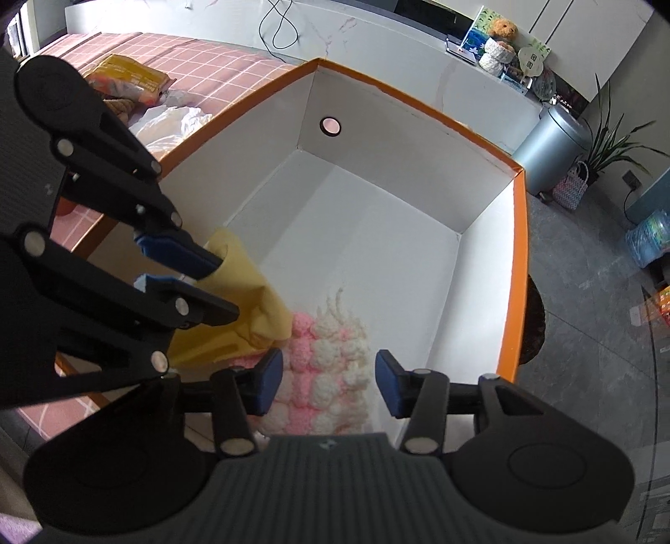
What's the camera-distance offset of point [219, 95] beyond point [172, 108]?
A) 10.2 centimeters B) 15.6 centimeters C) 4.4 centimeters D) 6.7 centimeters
D
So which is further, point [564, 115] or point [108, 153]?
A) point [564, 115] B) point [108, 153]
A
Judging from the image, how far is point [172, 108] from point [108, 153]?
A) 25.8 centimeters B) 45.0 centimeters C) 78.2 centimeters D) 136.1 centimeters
A
